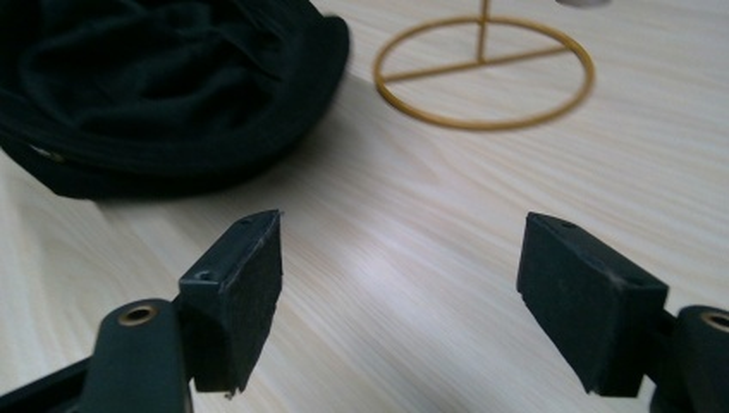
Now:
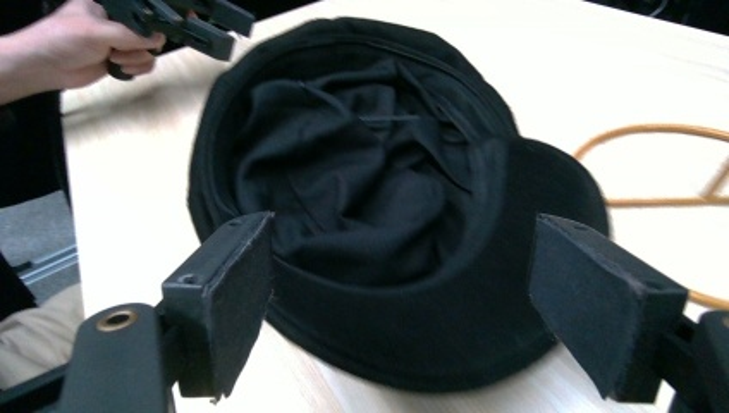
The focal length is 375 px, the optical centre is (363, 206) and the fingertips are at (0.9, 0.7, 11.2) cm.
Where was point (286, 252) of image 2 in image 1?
[75, 123]
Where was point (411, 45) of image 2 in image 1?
out of view
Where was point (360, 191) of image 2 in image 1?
[166, 84]
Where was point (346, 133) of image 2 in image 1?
[145, 28]
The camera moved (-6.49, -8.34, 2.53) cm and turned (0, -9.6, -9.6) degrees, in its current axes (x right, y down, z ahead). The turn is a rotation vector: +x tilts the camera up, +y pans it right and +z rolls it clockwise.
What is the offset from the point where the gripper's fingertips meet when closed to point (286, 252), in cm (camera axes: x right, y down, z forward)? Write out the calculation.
In image 1: (75, 123)
Lens distortion: small
With the camera's turn undone = (75, 123) rotated by (0, 9.6, 9.6) degrees = (179, 94)
Shift in y = 94 - 252 = -158 px
Pixels from centre = 94 - 206 = -112 px
Depth = (focal length * move down - pixels from centre * move ahead) / shift = (375 * (-8.34) - (-112) * 2.53) / (-158) = (-3127.5 - (-283.36)) / (-158) = -2844.14 / (-158) = 18.0 cm
Right of the camera = (x - centre x) * depth / focal length = (286 - 363) * 18.0 / 375 = -3.7 cm
Down from the camera = (y - centre y) * depth / focal length = (252 - 206) * 18.0 / 375 = 2.2 cm
From the fingertips = (right, down, depth) - fingertips = (-3.7, 2.2, 18.0) - (0.9, 0.7, 11.2) = (-4.6, 1.5, 6.8) cm
Would the fingertips close on that exact spot? no
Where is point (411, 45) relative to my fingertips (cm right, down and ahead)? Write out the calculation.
In image 1: out of view, so can't triangulate
Depth by eye: about 28.3 cm
Right of the camera = (x - centre x) * depth / focal length = (411 - 363) * 28.3 / 375 = 3.6 cm
Down from the camera = (y - centre y) * depth / focal length = (45 - 206) * 28.3 / 375 = -12.2 cm
From the fingertips = (right, down, depth) - fingertips = (3.6, -12.2, 28.3) - (0.9, 0.7, 11.2) = (2.7, -12.9, 17.1) cm
Would the fingertips close on that exact spot? no
